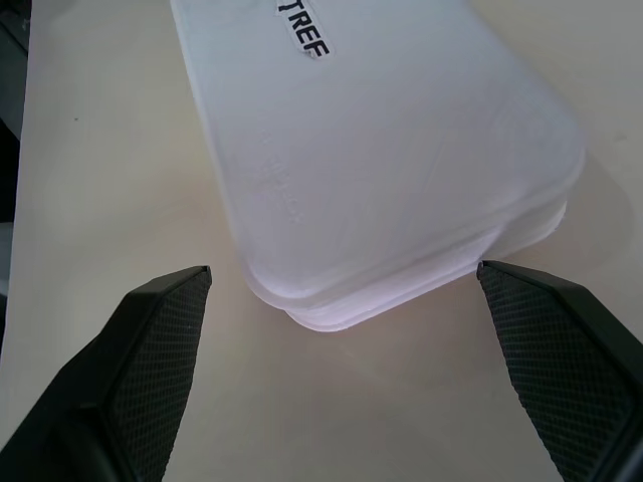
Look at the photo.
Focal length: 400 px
> For the log: distance between the box at 371,151 and the spot at 355,354, in cm? Digits only.
5.4
> Which object, the box at 371,151 or the spot at 262,31, has more distance to the camera?
spot at 262,31
> The spot at 283,147 is less than 20 centimeters from camera, true?
Yes
> From the camera, how far is the spot at 355,354, in cm? Digits only.
10.8
> Please identify which of the spot at 221,29 and the spot at 409,357 is nearest the camera.
spot at 409,357
> Depth of the spot at 376,385 from the viewer, in cm? Digits only.
10.1
